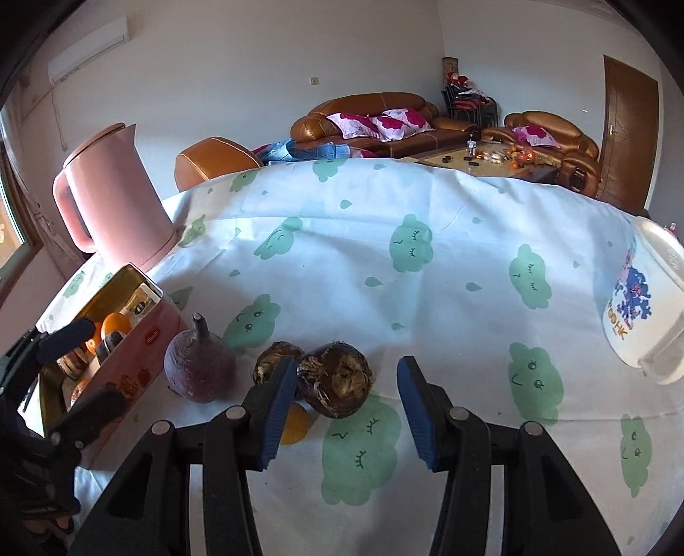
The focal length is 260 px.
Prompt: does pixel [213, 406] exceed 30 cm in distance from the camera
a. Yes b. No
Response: b

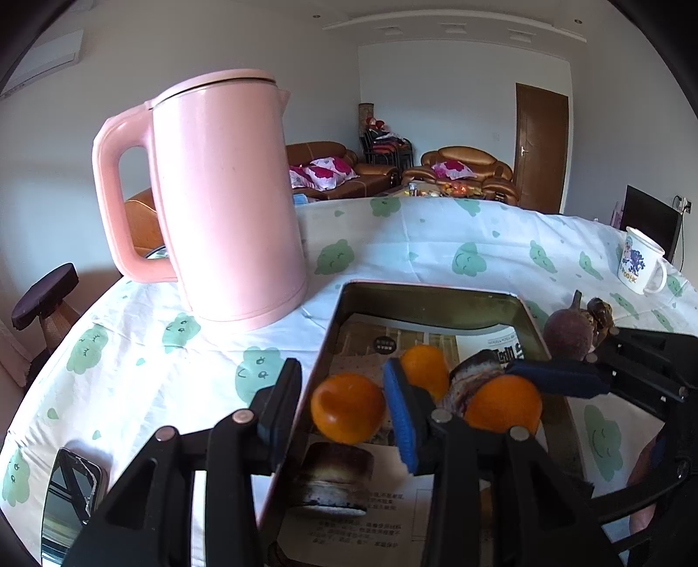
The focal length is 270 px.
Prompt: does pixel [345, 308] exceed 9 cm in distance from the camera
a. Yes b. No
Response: a

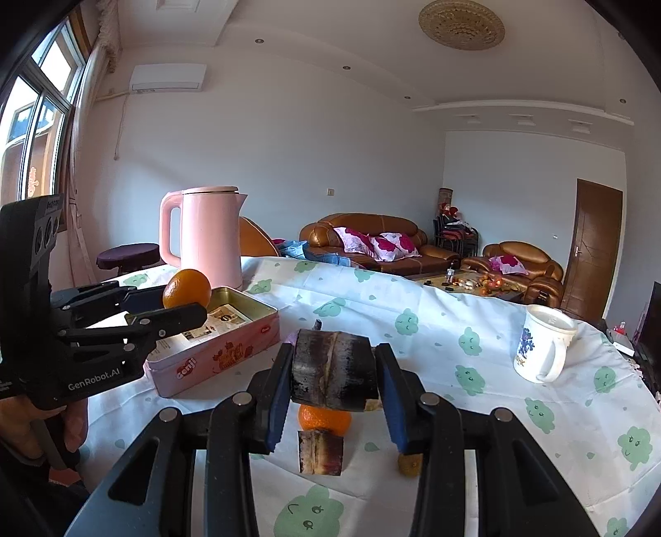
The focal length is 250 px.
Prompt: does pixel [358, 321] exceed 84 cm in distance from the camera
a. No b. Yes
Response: a

